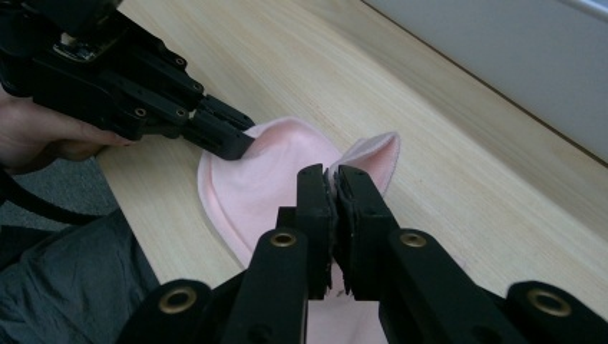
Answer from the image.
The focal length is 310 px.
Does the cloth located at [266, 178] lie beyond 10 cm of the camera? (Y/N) Y
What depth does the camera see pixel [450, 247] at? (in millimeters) 178
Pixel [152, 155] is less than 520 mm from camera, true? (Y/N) Y
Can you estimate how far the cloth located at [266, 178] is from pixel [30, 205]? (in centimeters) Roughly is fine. 18
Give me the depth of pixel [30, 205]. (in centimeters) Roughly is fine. 22
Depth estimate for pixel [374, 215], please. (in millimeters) 74
